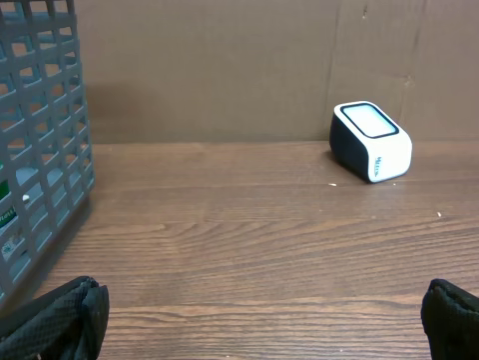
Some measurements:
Operator: If the image were rotated by two quarter turns, would the white barcode scanner sit on the left or right?
Robot: left
Operator: Suppose someone pokes the white barcode scanner so it slides right in the picture; does it go toward the centre or away from the centre of the frame?
Robot: away from the centre
